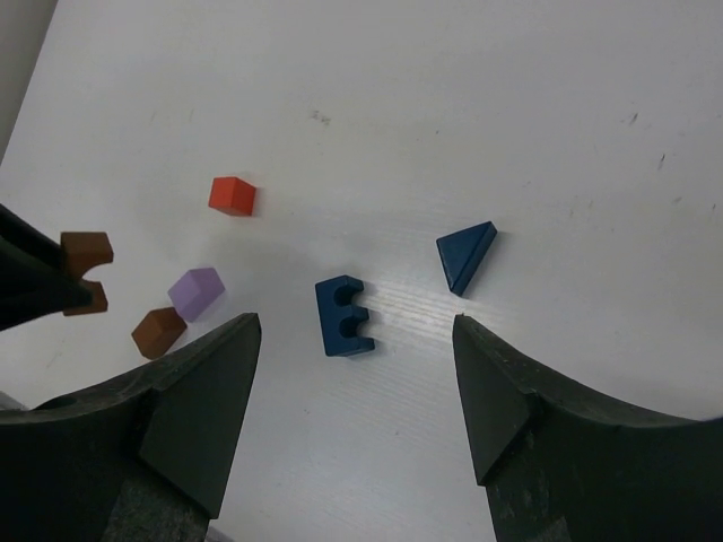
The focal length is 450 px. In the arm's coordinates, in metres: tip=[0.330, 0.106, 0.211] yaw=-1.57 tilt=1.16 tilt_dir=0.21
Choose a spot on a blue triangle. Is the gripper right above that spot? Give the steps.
Blue triangle: pixel (463, 248)
Going straight down, the gripper lands at: (478, 352)
Error right in the picture ≈ 0.000 m
Error up in the picture ≈ 0.070 m
Picture right, in the arm's axes = (cos(yaw), sin(yaw)) = (cos(-1.57), sin(-1.57)) = (0.001, -1.000)
Picture up, in the arm's axes = (-sin(yaw), cos(yaw)) = (1.000, 0.001)
Move = error right · picture right + error up · picture up = 0.000 · (0.001, -1.000) + 0.070 · (1.000, 0.001) = (0.070, 0.000) m
Target = tip + move = (0.330, 0.106) + (0.070, 0.000) = (0.400, 0.106) m
Distance to move = √(0.070² + 0.000²) = 0.070 m
Lined up (within 0.02 m)? 0.070 ≥ 0.02, so no
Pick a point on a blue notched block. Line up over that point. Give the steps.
Blue notched block: pixel (340, 316)
Going straight down, the gripper lands at: (478, 352)
Error right in the picture ≈ -0.096 m
Error up in the picture ≈ 0.027 m
Picture right, in the arm's axes = (cos(yaw), sin(yaw)) = (cos(-1.57), sin(-1.57)) = (0.001, -1.000)
Picture up, in the arm's axes = (-sin(yaw), cos(yaw)) = (1.000, 0.001)
Move = error right · picture right + error up · picture up = -0.096 · (0.001, -1.000) + 0.027 · (1.000, 0.001) = (0.027, 0.096) m
Target = tip + move = (0.330, 0.106) + (0.027, 0.096) = (0.357, 0.202) m
Distance to move = √(0.027² + 0.096²) = 0.100 m
Lined up before moving (within 0.02 m)? 0.100 ≥ 0.02, so no
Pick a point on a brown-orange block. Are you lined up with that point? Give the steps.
Brown-orange block: pixel (232, 194)
Going straight down, the gripper lands at: (478, 352)
Error right in the picture ≈ -0.211 m
Error up in the picture ≈ 0.144 m
Picture right, in the arm's axes = (cos(yaw), sin(yaw)) = (cos(-1.57), sin(-1.57)) = (0.001, -1.000)
Picture up, in the arm's axes = (-sin(yaw), cos(yaw)) = (1.000, 0.001)
Move = error right · picture right + error up · picture up = -0.211 · (0.001, -1.000) + 0.144 · (1.000, 0.001) = (0.144, 0.211) m
Target = tip + move = (0.330, 0.106) + (0.144, 0.211) = (0.474, 0.317) m
Distance to move = √(0.144² + 0.211²) = 0.255 m
Lined up (within 0.02 m)? 0.255 ≥ 0.02, so no
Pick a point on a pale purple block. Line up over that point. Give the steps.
Pale purple block: pixel (199, 287)
Going straight down, the gripper lands at: (478, 352)
Error right in the picture ≈ -0.251 m
Error up in the picture ≈ 0.062 m
Picture right, in the arm's axes = (cos(yaw), sin(yaw)) = (cos(-1.57), sin(-1.57)) = (0.001, -1.000)
Picture up, in the arm's axes = (-sin(yaw), cos(yaw)) = (1.000, 0.001)
Move = error right · picture right + error up · picture up = -0.251 · (0.001, -1.000) + 0.062 · (1.000, 0.001) = (0.062, 0.251) m
Target = tip + move = (0.330, 0.106) + (0.062, 0.251) = (0.392, 0.357) m
Distance to move = √(0.062² + 0.251²) = 0.259 m
Lined up before moving (within 0.02 m)? 0.259 ≥ 0.02, so no
